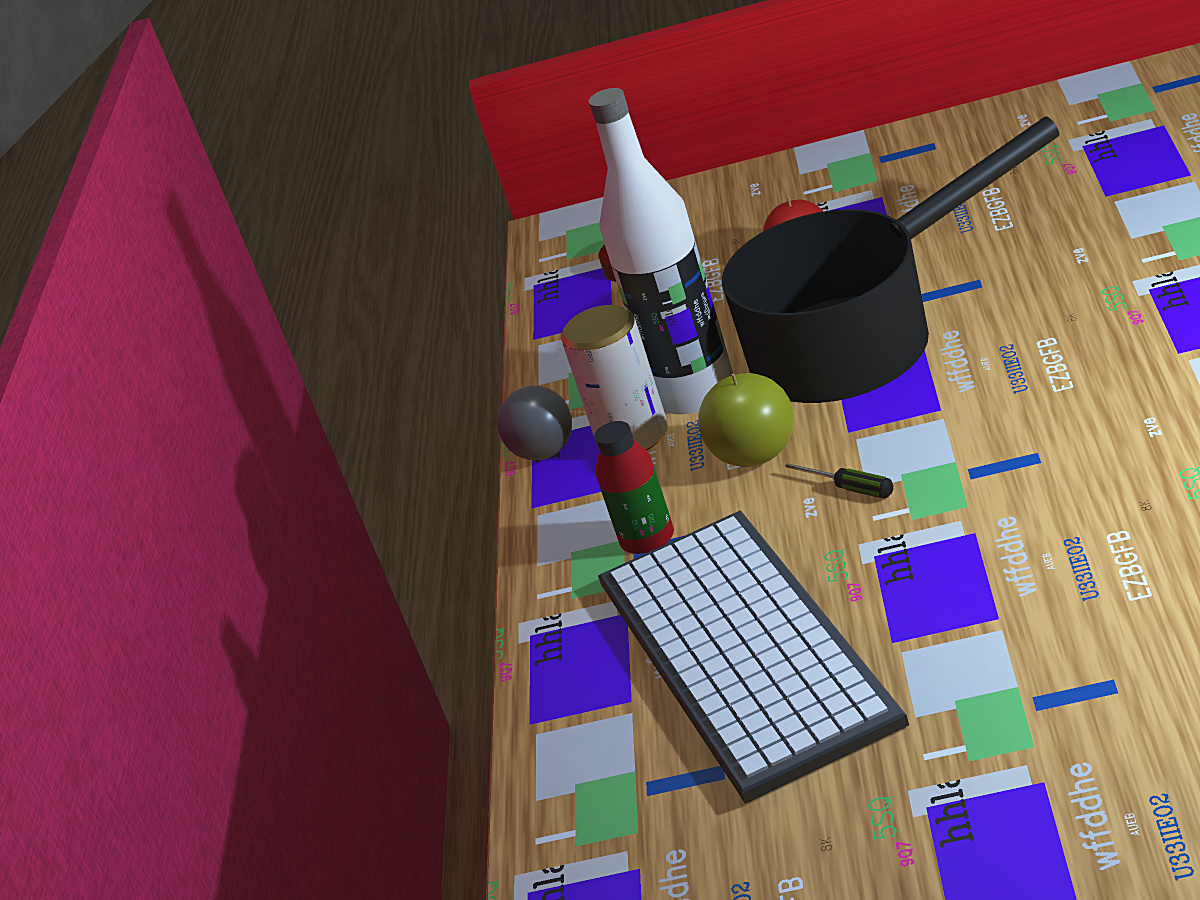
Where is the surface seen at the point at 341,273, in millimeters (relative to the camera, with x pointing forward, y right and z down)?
(3847, -463, -316)

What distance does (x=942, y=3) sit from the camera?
2302mm

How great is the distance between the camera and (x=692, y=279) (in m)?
1.858

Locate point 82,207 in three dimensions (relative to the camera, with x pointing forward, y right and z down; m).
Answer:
(1.869, -0.450, -0.211)

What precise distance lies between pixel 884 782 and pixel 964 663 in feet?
0.413

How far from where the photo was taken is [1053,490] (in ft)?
5.552

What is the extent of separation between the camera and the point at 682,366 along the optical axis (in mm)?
1892

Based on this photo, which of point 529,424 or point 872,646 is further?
point 529,424

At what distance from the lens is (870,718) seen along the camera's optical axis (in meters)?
1.518

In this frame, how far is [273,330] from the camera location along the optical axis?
7.783 ft

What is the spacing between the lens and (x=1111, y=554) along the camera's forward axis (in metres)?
1.612

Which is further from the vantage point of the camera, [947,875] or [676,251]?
[676,251]

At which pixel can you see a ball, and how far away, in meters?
(534, 422), 1.883 meters

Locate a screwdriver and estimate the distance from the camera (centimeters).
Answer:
(855, 481), 174.8 centimeters

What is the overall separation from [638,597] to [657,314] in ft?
0.940

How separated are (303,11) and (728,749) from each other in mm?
3729

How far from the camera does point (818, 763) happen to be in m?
1.508

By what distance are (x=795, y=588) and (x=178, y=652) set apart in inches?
21.55

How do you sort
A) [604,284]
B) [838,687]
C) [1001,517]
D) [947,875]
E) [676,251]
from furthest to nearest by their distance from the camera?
[604,284] → [676,251] → [1001,517] → [838,687] → [947,875]
